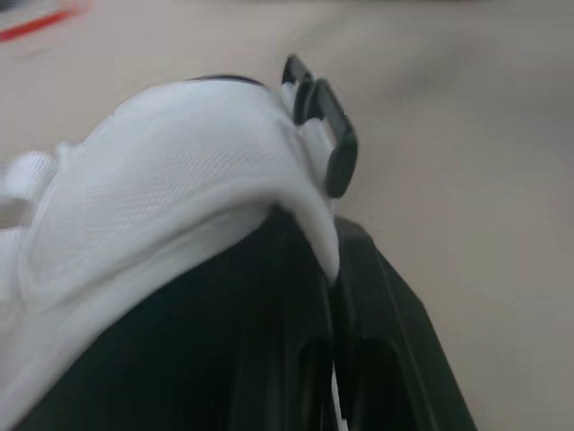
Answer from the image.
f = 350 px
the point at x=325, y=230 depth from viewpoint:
7 centimeters
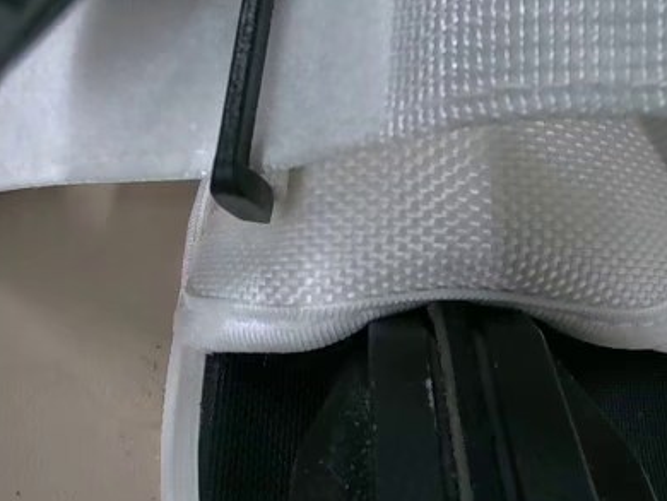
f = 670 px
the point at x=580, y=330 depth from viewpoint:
9 centimeters
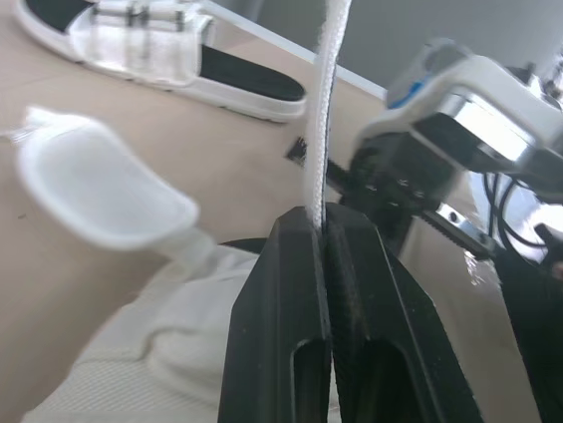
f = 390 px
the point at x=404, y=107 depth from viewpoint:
20 centimeters
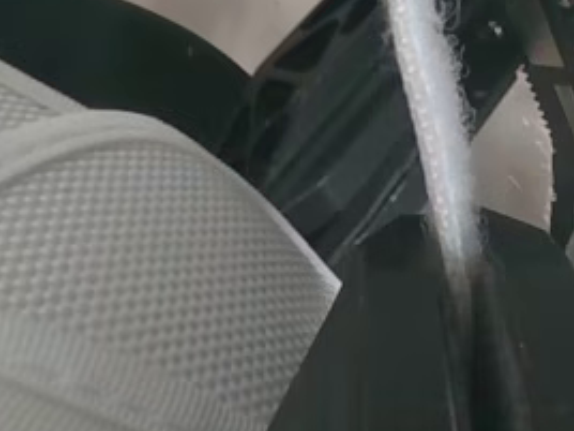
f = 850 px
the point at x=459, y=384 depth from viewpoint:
6 centimeters
